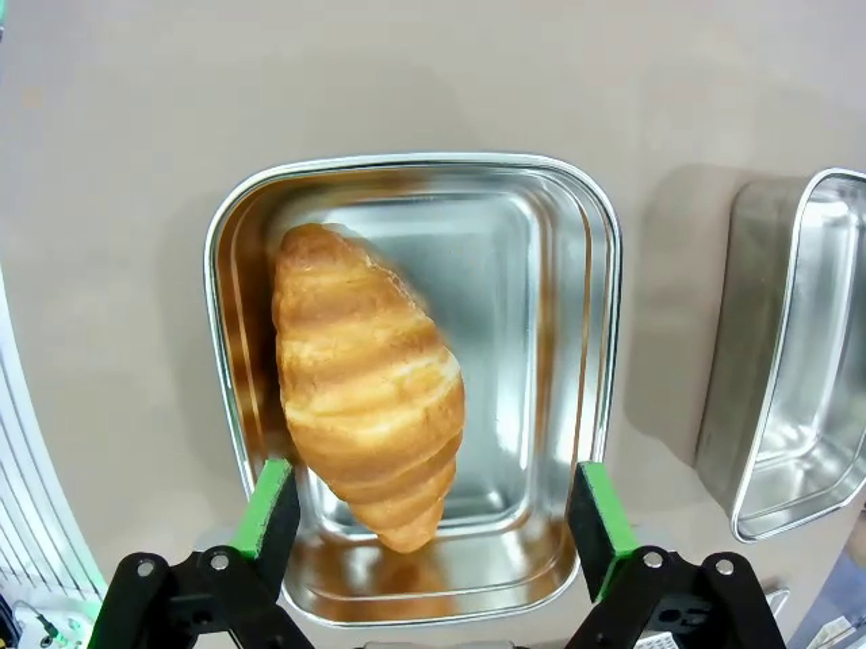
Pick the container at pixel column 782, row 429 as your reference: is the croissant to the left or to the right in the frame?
Left.
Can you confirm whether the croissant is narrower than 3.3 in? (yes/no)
Yes.
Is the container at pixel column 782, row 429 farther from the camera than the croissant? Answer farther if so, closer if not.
Farther.
